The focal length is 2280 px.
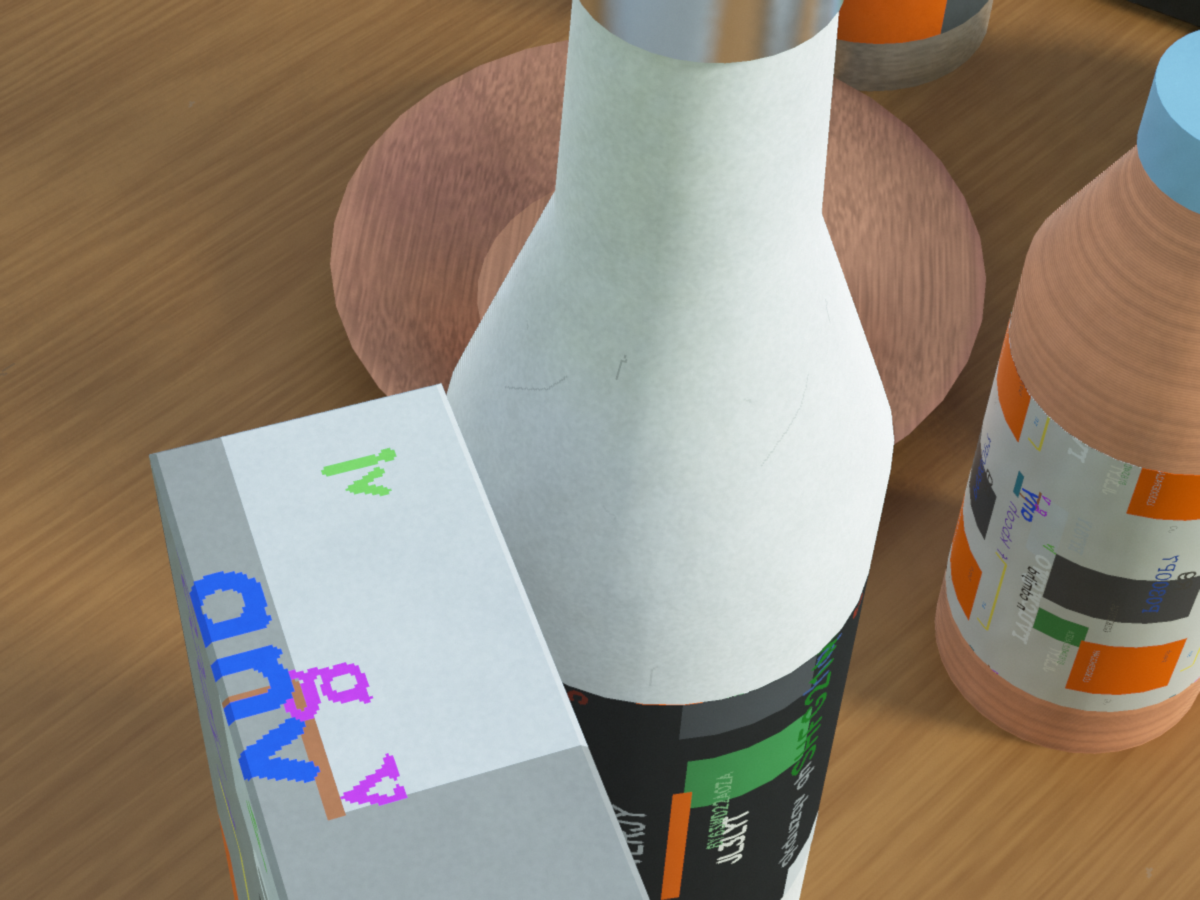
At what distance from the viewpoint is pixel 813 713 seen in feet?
1.062

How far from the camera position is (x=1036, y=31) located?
566 mm

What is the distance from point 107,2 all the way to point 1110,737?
30.2 centimetres

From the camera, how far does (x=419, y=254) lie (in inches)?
19.54

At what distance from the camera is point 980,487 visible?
0.409m

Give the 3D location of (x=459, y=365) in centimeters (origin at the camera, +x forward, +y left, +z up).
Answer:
(30.4, 1.9, 1.1)

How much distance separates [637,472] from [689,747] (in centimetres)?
5.3

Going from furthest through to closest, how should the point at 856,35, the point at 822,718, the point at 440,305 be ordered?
the point at 856,35
the point at 440,305
the point at 822,718

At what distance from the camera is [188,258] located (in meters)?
0.509

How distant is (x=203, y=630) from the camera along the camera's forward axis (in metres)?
0.245

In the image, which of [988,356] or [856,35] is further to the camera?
[856,35]

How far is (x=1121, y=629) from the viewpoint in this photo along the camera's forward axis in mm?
403

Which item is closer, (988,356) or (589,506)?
(589,506)

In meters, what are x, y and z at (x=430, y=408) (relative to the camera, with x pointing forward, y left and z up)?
(0.264, 0.020, 0.005)

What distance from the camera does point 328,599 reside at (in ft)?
0.811

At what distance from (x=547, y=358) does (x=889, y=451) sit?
5.2 centimetres

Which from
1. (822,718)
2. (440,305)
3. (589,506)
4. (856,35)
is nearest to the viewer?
(589,506)

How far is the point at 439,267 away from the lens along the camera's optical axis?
497 mm

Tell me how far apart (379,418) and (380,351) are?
208 millimetres

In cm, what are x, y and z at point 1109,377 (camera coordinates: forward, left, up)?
(36.0, -8.0, 1.1)

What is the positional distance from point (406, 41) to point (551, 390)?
29.7cm

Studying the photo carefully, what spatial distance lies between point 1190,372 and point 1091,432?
0.021m

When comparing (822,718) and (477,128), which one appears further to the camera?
(477,128)
